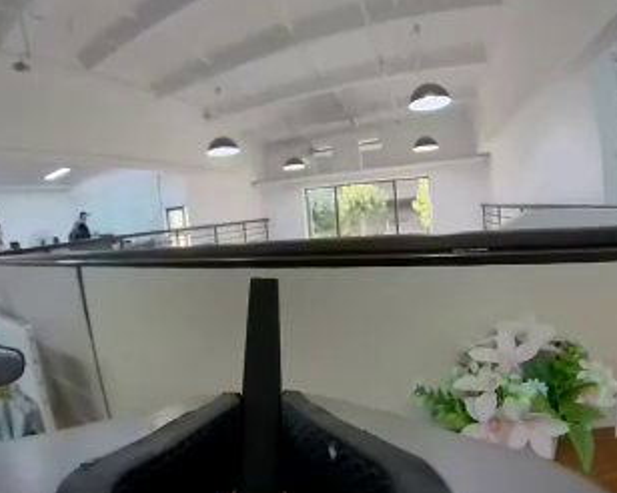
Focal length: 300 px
Operator: Compare the depth of the point at 427,55 and the point at 493,377. Which is farther?
Robot: point at 427,55
Operator: How far into the scene is the point at 451,191, counting from the camera? Measure in feet.
Robot: 16.9
Operator: Report the depth value at the point at 489,323. Measure in feet.
Robot: 1.3
Operator: Would you say the point at 245,105 or the point at 57,395 is farther from the camera?
Robot: point at 245,105
Operator: Along the viewing direction, how far away is the point at 131,161? Measure in feet.
Robot: 14.2
